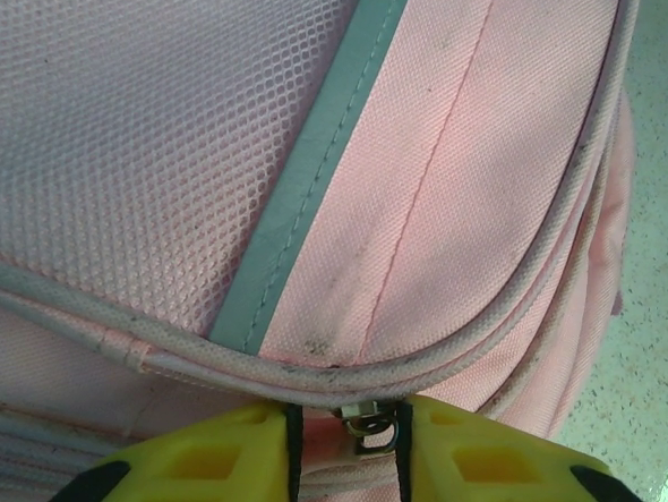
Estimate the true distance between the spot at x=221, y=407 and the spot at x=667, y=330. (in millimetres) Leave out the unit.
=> 318
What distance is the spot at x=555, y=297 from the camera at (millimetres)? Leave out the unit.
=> 122
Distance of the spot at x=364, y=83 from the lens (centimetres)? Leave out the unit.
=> 9.1
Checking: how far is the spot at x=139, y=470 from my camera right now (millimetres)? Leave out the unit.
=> 61
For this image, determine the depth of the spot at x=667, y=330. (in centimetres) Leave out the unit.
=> 28.9
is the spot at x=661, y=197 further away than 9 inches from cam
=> Yep.
